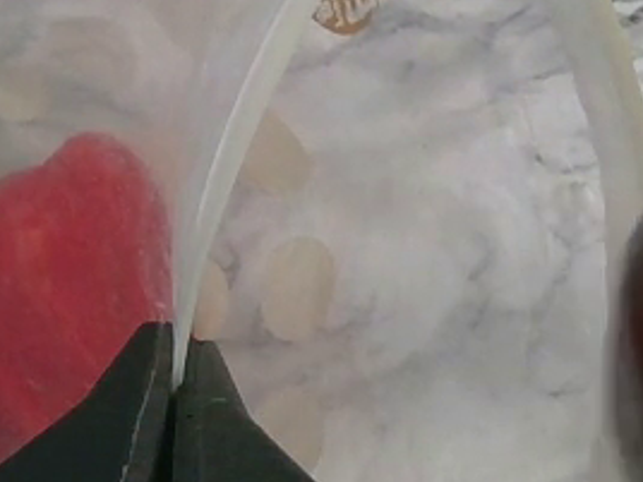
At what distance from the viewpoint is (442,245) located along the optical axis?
37.8 cm

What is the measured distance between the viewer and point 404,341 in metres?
0.371

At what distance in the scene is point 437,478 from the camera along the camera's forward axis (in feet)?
1.214

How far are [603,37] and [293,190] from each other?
0.146 m

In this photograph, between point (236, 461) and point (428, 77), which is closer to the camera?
point (236, 461)

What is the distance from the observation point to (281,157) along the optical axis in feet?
1.188

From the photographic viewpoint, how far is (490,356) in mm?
380

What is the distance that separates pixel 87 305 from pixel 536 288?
0.697 ft

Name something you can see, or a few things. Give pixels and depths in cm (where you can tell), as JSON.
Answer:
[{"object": "red pepper", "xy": [39, 269], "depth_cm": 23.5}, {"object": "zip-top bag", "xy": [159, 113]}]

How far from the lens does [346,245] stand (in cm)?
36.7

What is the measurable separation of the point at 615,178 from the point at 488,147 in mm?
55

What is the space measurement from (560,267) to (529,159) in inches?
1.78

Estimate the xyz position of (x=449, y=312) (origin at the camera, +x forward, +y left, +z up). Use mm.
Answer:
(377, -49, -28)

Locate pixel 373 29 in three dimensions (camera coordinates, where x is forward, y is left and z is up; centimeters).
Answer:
(37.8, -2.0, 8.4)

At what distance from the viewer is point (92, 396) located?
10.9 cm

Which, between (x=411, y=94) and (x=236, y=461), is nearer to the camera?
(x=236, y=461)

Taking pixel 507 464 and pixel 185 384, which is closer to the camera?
pixel 185 384

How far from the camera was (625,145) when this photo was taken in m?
0.398
